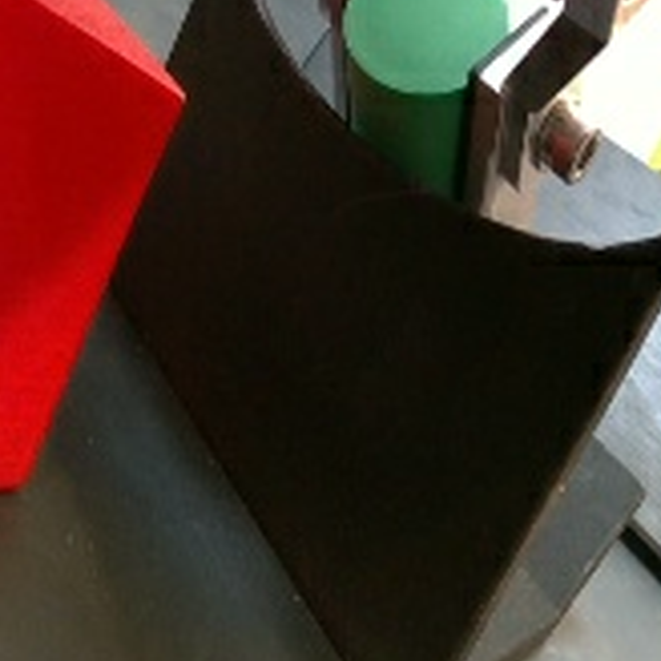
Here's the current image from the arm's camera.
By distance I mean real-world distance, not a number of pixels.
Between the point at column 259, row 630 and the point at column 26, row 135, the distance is 6.4 cm.
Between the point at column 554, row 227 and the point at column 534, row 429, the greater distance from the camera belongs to the point at column 554, row 227.
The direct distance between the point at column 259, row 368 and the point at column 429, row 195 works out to 4.3 cm.
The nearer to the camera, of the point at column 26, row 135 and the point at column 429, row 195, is the point at column 26, row 135.
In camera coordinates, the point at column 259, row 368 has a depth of 12.9 cm.
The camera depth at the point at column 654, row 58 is 51.7 cm.
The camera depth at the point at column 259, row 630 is 10.2 cm.
